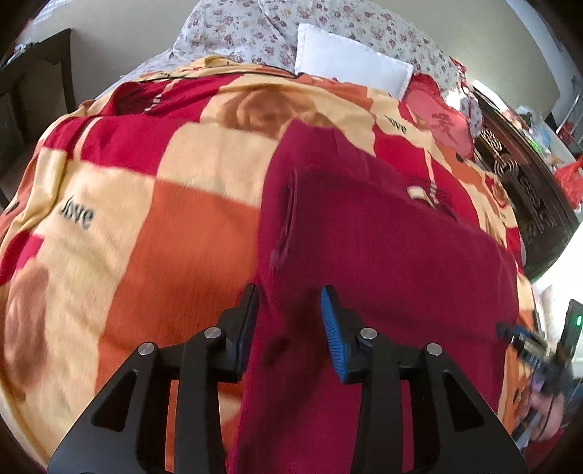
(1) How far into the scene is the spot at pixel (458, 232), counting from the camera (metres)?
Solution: 0.180 m
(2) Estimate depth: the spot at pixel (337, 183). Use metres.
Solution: 0.149 m
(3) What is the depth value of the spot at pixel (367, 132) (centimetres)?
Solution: 31.9 cm
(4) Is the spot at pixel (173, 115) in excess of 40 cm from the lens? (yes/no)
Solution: no
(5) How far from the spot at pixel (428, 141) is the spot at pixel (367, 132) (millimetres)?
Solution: 175 mm
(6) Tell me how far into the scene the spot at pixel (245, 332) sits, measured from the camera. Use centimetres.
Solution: 8.1 cm
